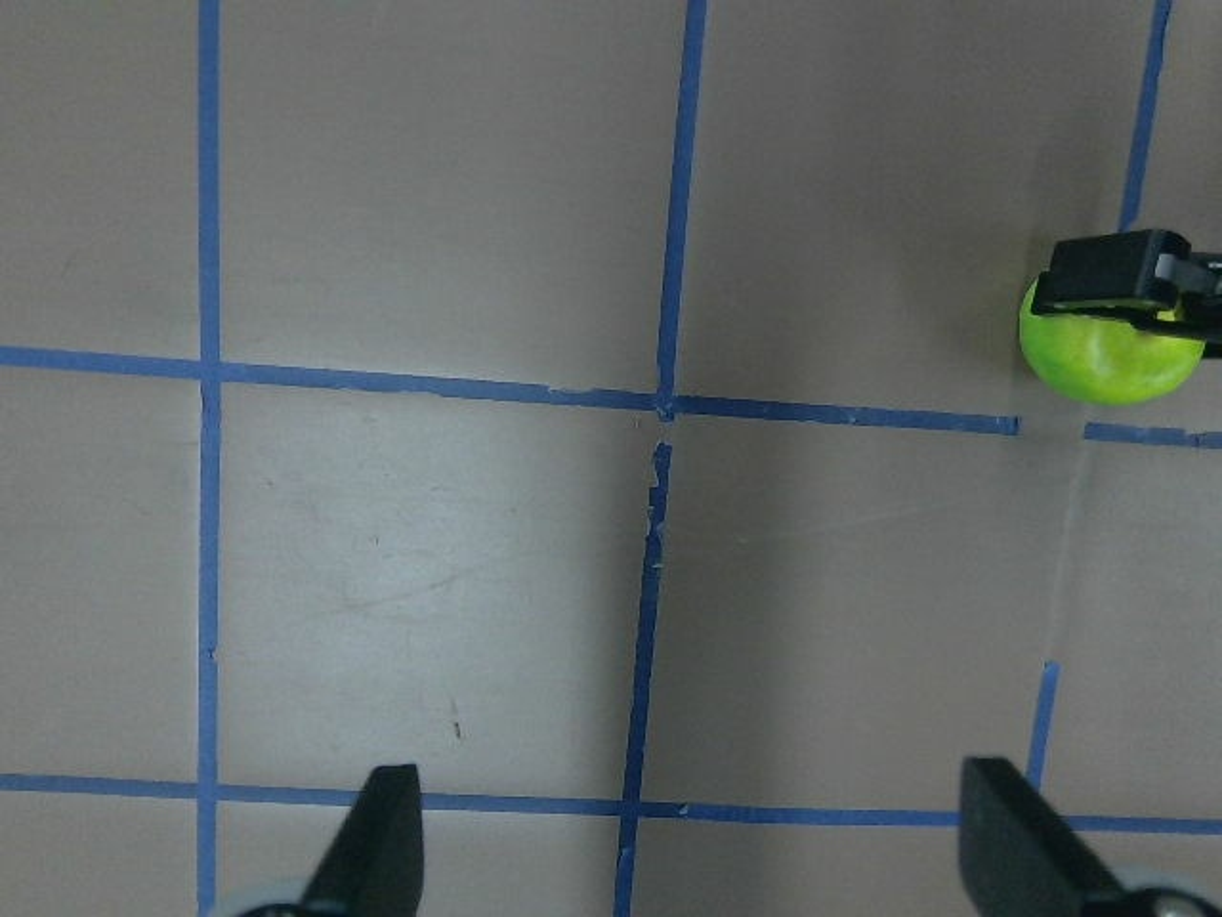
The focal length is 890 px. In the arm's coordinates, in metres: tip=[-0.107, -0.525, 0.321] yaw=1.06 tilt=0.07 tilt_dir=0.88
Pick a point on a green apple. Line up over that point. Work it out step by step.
Green apple: pixel (1096, 362)
Where the gripper would land: (603, 492)
Gap right in the image ≈ 0.236 m
Gap up in the image ≈ 0.066 m
Image right, in the arm's axes = (cos(yaw), sin(yaw)) = (cos(1.06), sin(1.06)) = (0.489, 0.872)
Image up, in the arm's axes = (-sin(yaw), cos(yaw)) = (-0.872, 0.489)
Move = gap right × image right + gap up × image up = 0.236 × (0.489, 0.872) + 0.066 × (-0.872, 0.489) = (0.058, 0.238) m
New position = tip + move = (-0.107, -0.525) + (0.058, 0.238) = (-0.049, -0.287) m
Distance to move = √(0.058² + 0.238²) = 0.245 m
Lined up before moving (within 0.02 m)? 0.245 ≥ 0.02, so no
